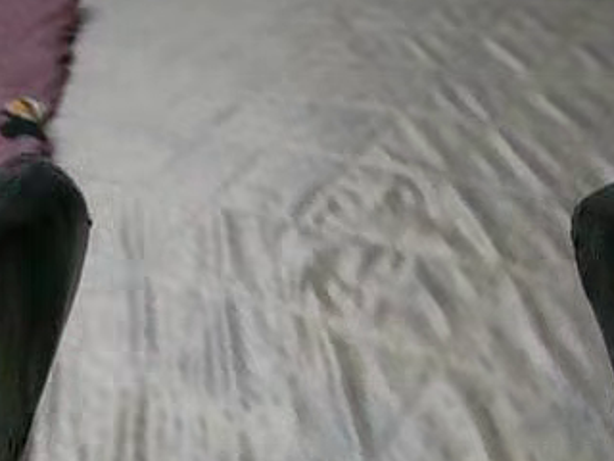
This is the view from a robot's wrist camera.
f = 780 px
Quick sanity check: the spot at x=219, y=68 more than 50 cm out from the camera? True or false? True
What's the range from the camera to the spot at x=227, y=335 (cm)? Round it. 59 cm
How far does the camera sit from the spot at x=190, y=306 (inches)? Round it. 24 in
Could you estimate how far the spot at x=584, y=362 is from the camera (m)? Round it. 0.50 m
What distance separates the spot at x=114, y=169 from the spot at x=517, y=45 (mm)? 456 mm
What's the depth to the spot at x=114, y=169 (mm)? 821 mm
